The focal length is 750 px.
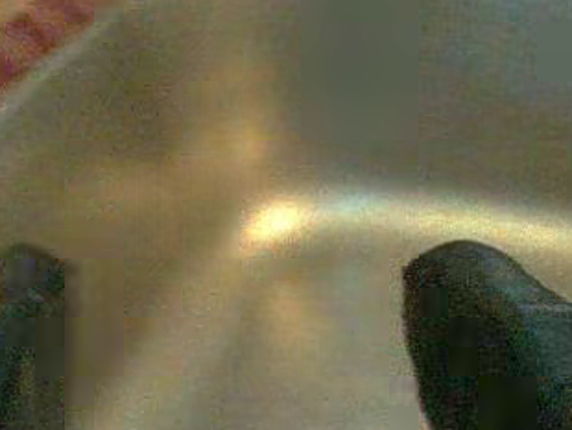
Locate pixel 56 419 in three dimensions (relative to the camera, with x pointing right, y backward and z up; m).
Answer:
(-0.027, -0.083, -0.024)

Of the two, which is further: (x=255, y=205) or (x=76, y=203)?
(x=255, y=205)

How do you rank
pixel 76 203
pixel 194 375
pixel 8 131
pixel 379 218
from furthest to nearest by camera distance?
pixel 379 218, pixel 194 375, pixel 76 203, pixel 8 131

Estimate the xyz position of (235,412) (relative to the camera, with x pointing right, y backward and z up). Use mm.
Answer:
(-20, -282, -75)

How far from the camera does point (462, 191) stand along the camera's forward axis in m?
0.319

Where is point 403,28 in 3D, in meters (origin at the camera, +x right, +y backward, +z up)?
(0.042, -0.284, 0.069)

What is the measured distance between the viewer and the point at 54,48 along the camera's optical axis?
22.8 centimetres

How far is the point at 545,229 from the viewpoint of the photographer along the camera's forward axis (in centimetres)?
31.3

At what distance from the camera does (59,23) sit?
0.767 feet

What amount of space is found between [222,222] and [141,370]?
7.3 centimetres

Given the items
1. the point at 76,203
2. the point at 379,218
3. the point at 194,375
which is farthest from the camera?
the point at 379,218

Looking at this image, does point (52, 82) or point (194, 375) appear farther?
point (194, 375)

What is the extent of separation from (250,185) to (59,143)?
0.102m

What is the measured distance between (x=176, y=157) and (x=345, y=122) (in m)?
0.073

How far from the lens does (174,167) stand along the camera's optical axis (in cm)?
28.8

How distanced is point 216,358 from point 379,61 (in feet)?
0.435

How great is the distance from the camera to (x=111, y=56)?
9.83 inches

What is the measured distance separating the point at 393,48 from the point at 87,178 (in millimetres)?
126

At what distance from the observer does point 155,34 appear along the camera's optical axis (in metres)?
0.264

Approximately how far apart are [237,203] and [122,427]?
10.5 cm

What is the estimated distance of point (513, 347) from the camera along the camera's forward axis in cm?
7.5

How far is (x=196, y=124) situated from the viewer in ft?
0.948
